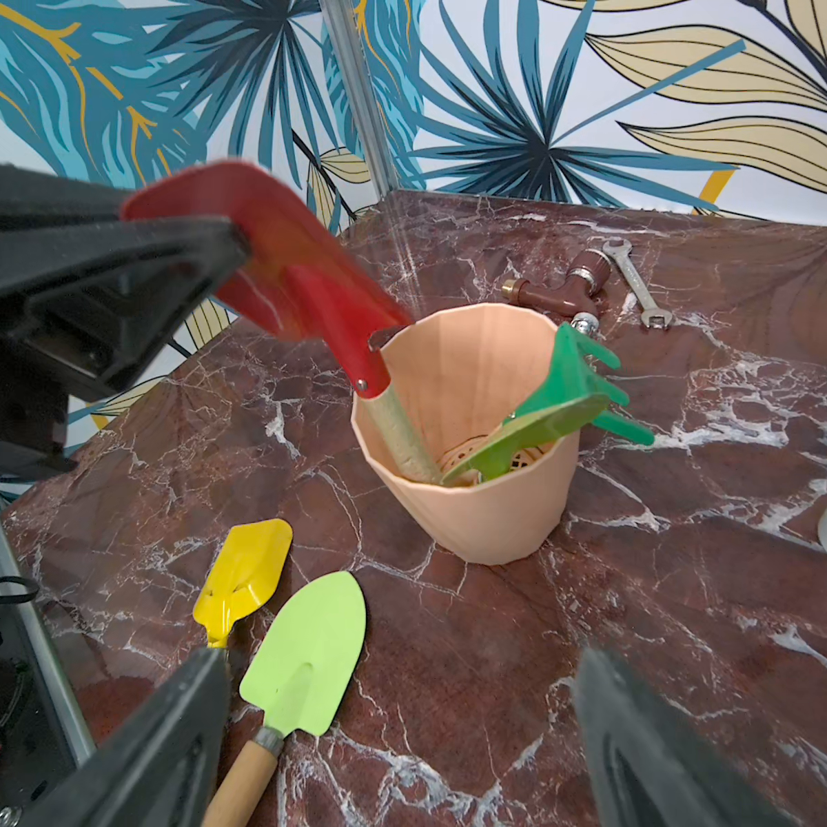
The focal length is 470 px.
For the fingers to line up with the yellow scoop seen at x=247, y=566, the hand should shift 11.9 centimetres left.
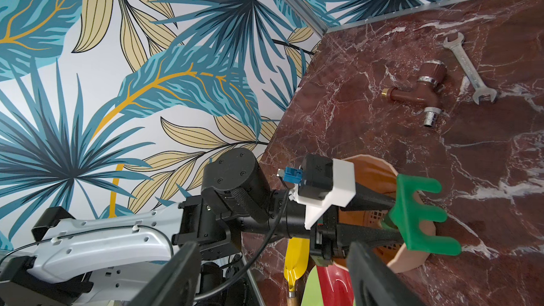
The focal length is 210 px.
For the fingers to line up with the red shovel seen at x=334, y=277, the hand should shift 10.8 centimetres right.
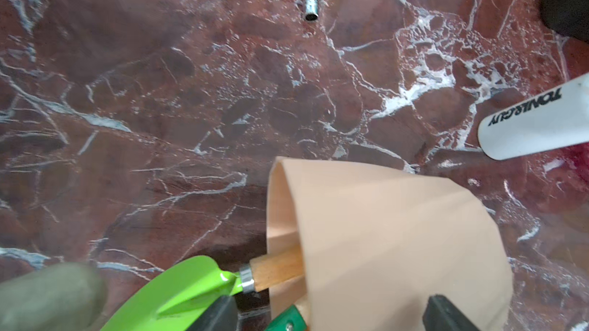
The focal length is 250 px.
For the fingers to line up with the paler green trowel seen at x=172, y=307, the hand should shift 10.7 centimetres left.
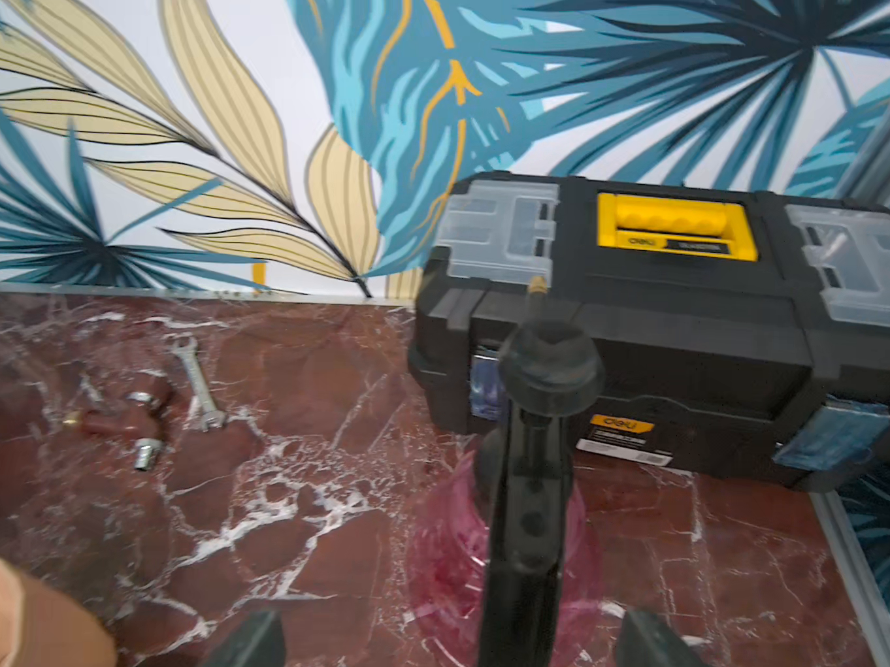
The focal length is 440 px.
For the fingers to line up with the black-and-yellow toolbox seen at x=783, y=325, the hand should shift 23.2 centimetres right.
